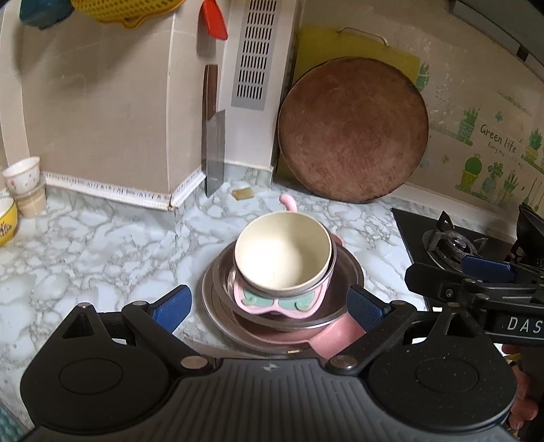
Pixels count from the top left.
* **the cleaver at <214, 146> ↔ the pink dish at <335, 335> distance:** 45.5 cm
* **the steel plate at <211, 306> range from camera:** 30.8 cm
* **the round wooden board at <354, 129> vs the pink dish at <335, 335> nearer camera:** the pink dish
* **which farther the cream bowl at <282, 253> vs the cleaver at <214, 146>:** the cleaver
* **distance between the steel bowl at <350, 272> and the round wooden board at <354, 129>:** 36.9 cm
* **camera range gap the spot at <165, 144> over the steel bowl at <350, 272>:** 5.8 cm
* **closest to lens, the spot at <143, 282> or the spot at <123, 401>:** the spot at <123, 401>
